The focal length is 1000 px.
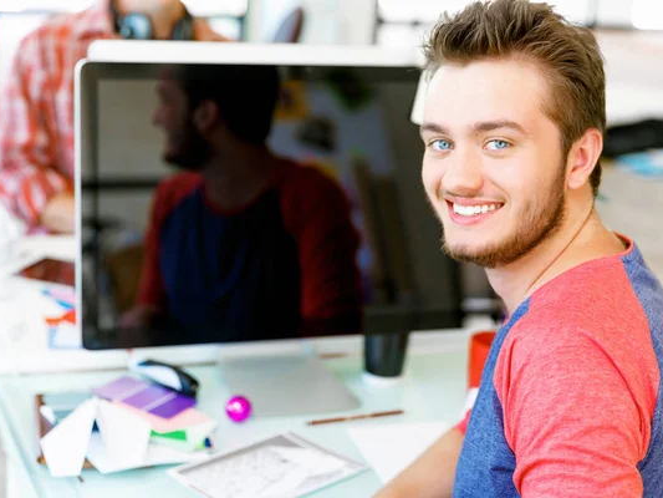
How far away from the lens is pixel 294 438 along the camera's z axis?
1433 millimetres

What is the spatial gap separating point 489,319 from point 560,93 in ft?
2.34

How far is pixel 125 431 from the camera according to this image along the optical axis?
134 centimetres

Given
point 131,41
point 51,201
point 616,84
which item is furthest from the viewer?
point 616,84

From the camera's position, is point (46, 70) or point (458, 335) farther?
point (46, 70)

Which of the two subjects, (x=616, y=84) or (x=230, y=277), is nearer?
(x=230, y=277)

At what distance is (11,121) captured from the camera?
2823 mm

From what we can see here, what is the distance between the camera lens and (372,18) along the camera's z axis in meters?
4.85

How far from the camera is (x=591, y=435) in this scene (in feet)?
2.80

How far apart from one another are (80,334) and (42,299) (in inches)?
15.0

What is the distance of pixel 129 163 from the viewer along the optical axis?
142 centimetres

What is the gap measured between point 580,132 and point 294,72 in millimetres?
526

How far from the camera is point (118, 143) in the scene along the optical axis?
1.41 meters

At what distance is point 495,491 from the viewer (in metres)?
1.04

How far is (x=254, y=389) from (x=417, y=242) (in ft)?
1.14

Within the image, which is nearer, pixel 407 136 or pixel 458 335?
pixel 407 136

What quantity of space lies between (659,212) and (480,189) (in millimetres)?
5171

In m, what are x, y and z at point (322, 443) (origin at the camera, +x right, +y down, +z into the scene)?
(-0.01, 0.28, 1.44)

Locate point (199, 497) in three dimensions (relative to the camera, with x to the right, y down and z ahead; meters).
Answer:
(-0.17, 0.32, 1.26)

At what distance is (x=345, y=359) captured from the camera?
176cm

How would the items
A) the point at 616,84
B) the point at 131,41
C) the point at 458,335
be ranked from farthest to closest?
the point at 616,84 > the point at 458,335 > the point at 131,41

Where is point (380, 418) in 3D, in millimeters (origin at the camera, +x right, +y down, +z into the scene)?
(75, 262, 1540)

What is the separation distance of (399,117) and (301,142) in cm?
17
